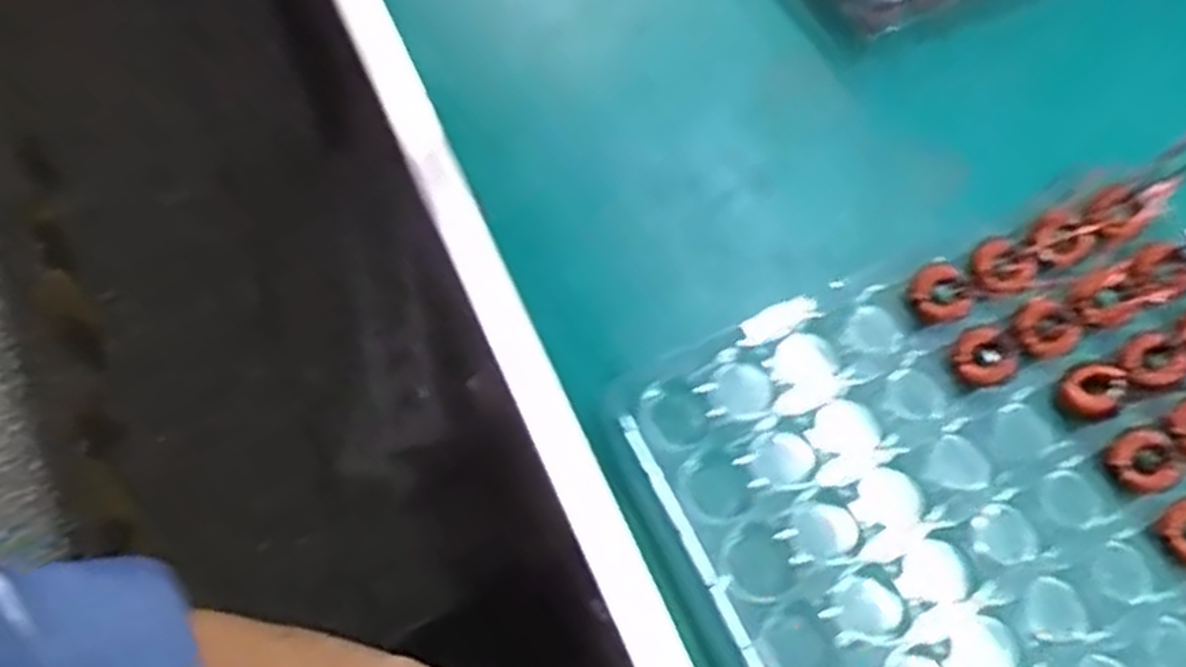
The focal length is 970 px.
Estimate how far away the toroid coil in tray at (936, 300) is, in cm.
43.5
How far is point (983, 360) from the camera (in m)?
0.417
